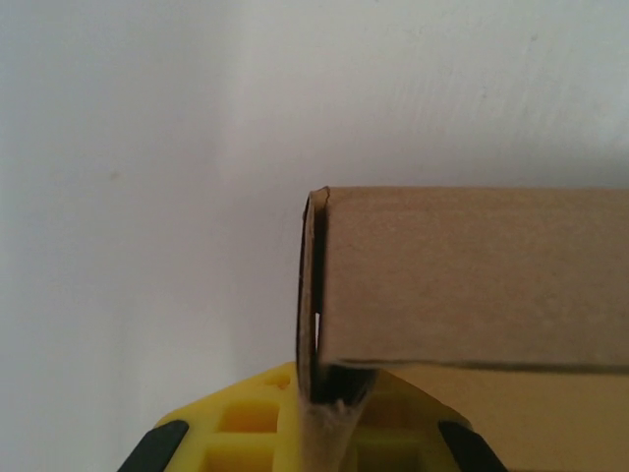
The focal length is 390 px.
The depth of the surface at [173, 61] is 12 centimetres.
The depth of the surface at [587, 264] is 8 centimetres.
The depth of the surface at [546, 264] is 8 centimetres.
